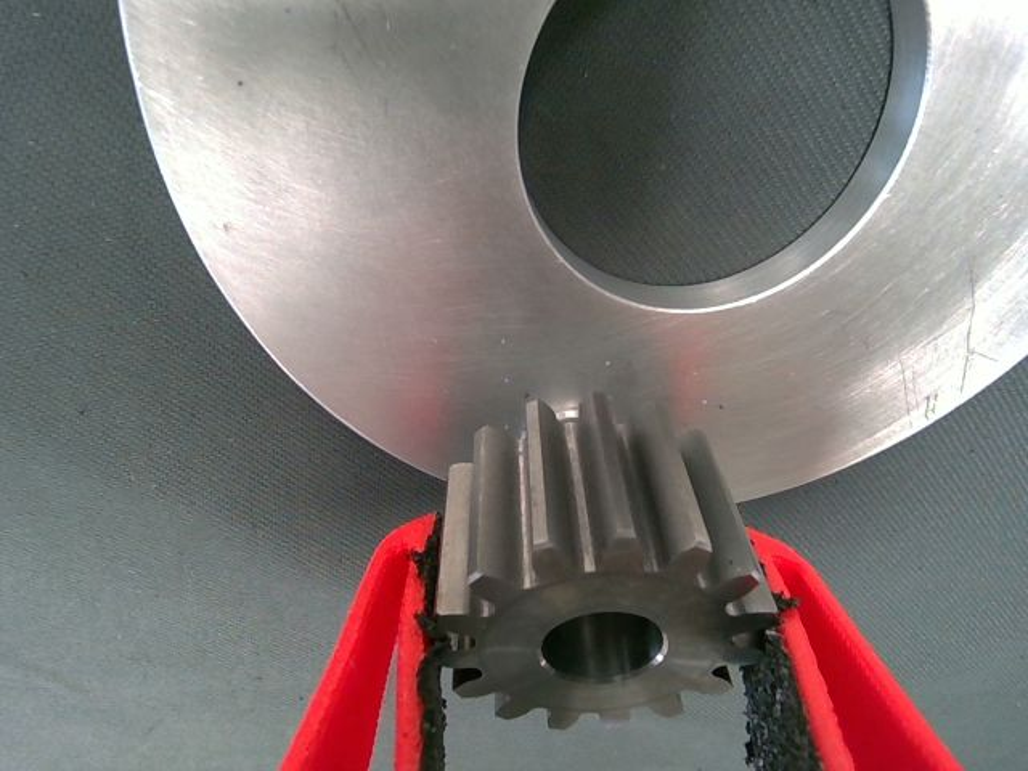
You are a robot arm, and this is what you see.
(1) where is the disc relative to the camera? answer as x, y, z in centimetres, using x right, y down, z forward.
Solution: [-2.2, -3.0, 7.3]
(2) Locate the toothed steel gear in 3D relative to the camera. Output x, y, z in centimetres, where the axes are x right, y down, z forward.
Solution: [0.9, 2.3, 7.1]
